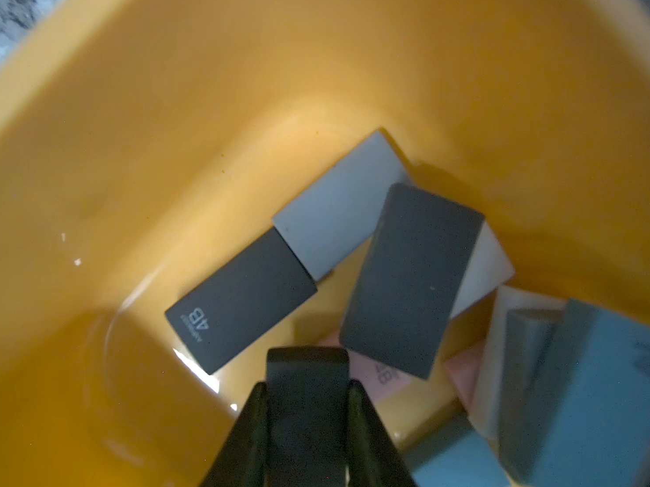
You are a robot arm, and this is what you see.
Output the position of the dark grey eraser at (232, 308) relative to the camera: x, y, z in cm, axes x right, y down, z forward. -2.5, 2.3, 9.5
